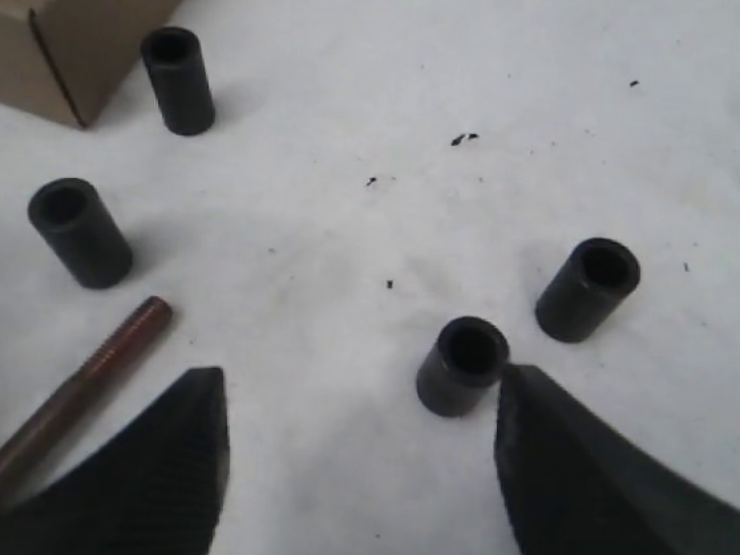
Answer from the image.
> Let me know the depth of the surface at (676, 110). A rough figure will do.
25 centimeters.
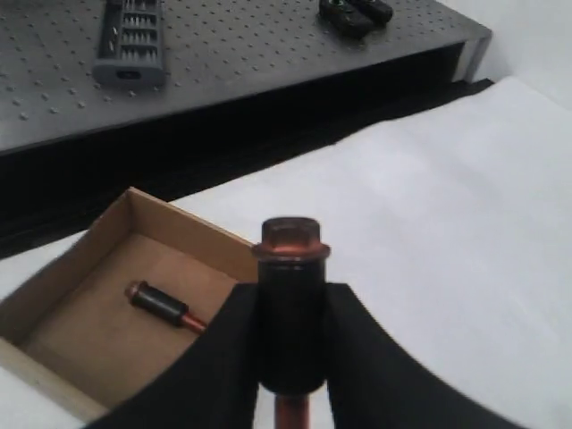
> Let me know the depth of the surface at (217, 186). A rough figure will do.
46 centimeters.
